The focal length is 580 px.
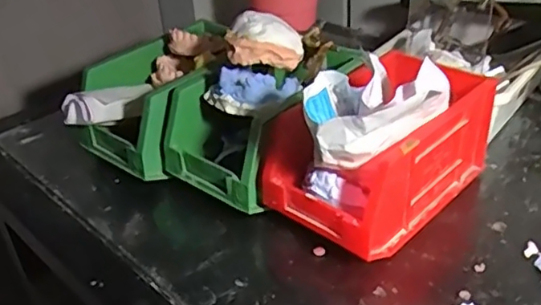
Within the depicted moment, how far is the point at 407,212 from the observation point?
42.4 centimetres

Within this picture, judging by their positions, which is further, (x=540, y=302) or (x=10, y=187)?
(x=10, y=187)

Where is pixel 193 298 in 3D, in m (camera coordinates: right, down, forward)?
(-0.052, 0.100, 0.395)

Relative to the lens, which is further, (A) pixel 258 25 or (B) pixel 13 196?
(B) pixel 13 196

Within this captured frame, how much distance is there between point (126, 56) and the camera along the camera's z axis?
0.541m

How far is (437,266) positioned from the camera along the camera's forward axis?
407mm

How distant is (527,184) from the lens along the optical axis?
0.474 metres

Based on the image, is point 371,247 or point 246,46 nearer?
point 371,247

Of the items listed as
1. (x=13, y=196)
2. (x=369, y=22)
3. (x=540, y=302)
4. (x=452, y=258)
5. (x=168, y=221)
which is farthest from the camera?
(x=369, y=22)

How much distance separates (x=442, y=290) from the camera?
388 mm

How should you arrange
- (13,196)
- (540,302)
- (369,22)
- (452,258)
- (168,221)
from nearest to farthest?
(540,302), (452,258), (168,221), (13,196), (369,22)

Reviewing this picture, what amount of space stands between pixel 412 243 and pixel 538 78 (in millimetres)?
288

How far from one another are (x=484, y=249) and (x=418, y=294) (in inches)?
2.65

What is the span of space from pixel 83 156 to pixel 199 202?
0.437 ft

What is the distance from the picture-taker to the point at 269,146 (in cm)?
43.1

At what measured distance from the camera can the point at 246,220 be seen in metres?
0.456

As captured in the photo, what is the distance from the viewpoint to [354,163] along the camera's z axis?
15.31 inches

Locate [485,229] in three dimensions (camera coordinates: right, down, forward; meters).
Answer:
(0.161, 0.058, 0.435)

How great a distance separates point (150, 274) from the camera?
0.419m

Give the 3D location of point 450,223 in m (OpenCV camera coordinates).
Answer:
(0.138, 0.054, 0.443)

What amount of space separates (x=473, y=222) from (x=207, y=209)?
0.690ft

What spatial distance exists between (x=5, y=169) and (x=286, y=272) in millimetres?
314

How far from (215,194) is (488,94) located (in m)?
0.227
